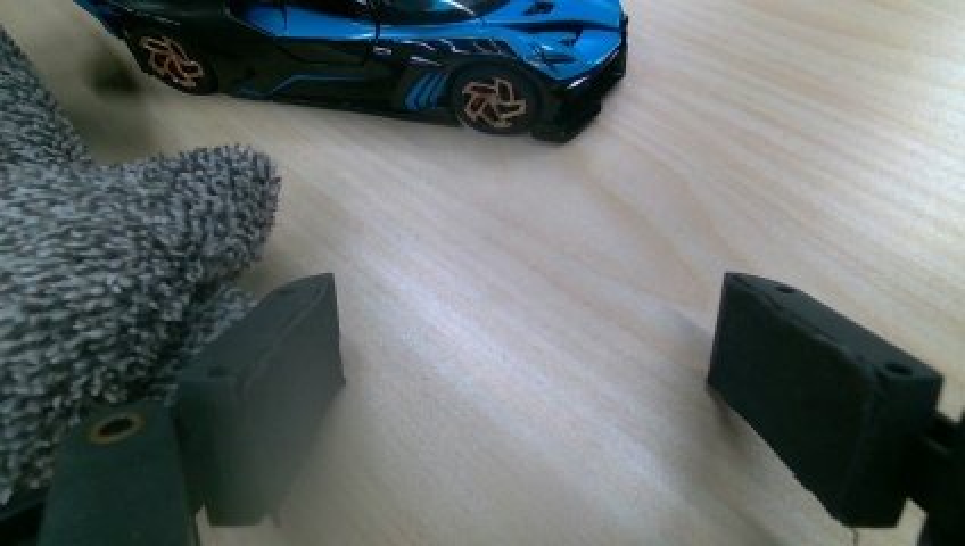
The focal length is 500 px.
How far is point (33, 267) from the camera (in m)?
0.060
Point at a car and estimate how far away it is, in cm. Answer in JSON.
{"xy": [376, 44], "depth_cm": 11.9}
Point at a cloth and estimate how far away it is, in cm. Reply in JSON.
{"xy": [103, 249], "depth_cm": 6.5}
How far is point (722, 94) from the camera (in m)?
0.141
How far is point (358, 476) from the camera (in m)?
0.092
